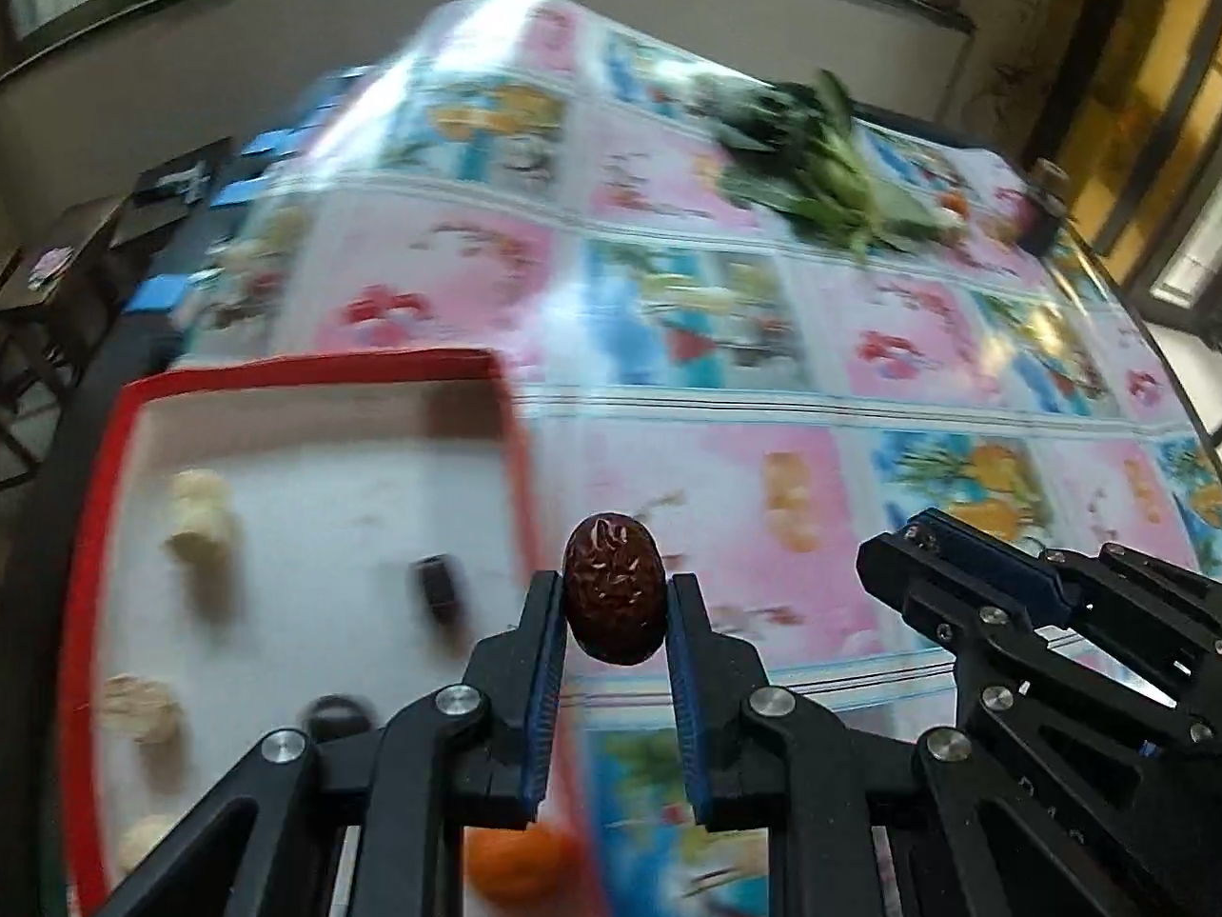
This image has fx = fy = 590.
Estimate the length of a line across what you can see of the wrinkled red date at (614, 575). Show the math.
True size: about 3.2 cm
Endpoints: (614, 513), (614, 665)
Size in pixels = 665 - 513 = 152 px
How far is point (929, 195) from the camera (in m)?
0.487
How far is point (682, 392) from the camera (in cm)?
30.0
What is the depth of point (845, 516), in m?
0.267
